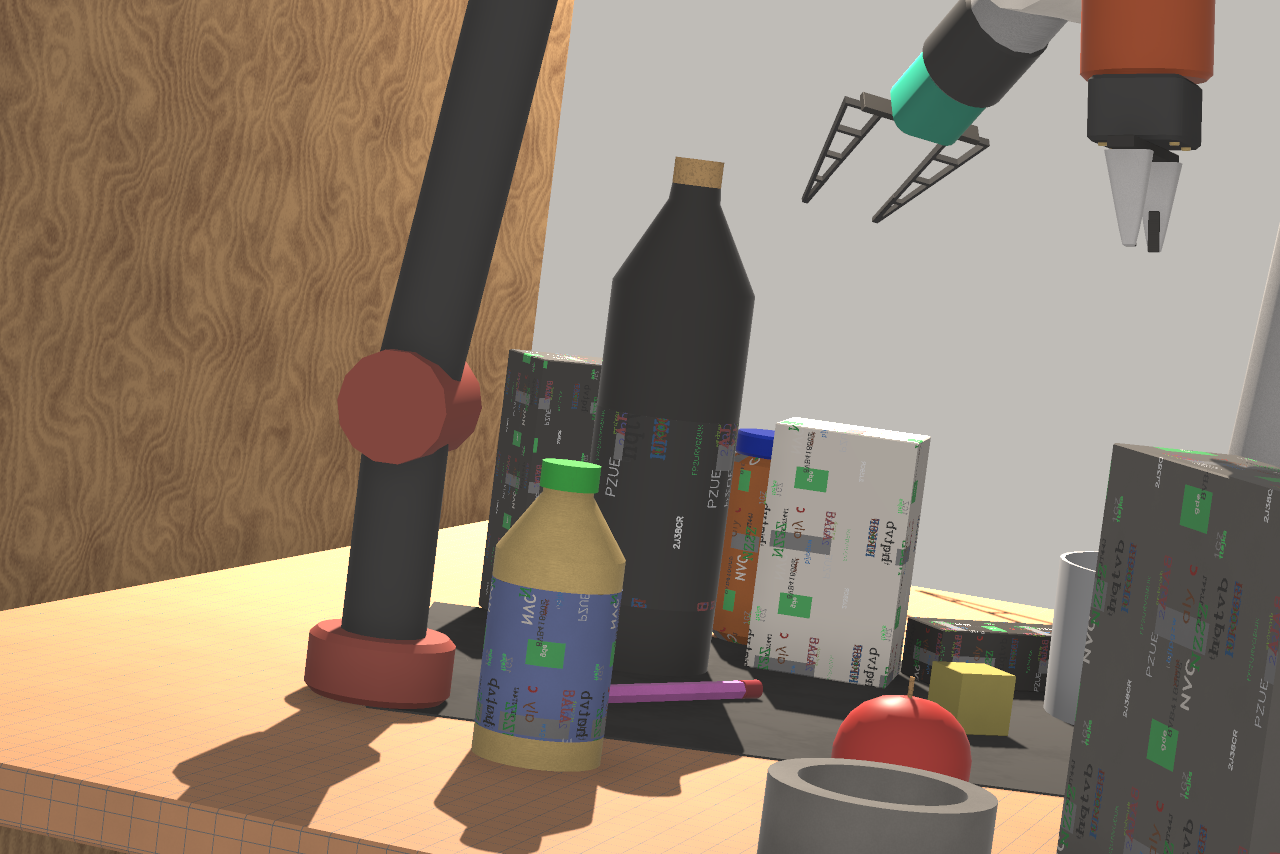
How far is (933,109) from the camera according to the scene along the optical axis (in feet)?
7.418

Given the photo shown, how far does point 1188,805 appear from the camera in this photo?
1283 millimetres

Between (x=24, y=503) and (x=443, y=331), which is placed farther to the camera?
(x=24, y=503)

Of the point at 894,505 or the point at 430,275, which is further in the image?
the point at 894,505

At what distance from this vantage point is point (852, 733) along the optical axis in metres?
1.460

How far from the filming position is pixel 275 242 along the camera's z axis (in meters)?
2.027

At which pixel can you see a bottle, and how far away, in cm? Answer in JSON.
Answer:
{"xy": [551, 629], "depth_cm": 149.6}

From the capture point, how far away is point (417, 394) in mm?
1592

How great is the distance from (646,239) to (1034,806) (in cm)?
44.9

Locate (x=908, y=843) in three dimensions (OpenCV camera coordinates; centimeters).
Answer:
(11.4, 17.7, 128.0)

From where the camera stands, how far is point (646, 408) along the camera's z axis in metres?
1.801

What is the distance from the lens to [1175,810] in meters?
1.294

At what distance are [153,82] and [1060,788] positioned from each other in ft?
2.289

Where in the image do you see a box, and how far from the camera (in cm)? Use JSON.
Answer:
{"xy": [837, 551], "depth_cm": 187.1}

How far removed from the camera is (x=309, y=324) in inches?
82.48

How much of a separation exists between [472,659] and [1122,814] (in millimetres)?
549

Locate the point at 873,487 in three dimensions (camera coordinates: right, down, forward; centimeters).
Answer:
(14.5, 3.8, 186.4)

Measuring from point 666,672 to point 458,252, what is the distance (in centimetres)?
34.6

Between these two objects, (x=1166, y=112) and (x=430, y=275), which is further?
(x=430, y=275)
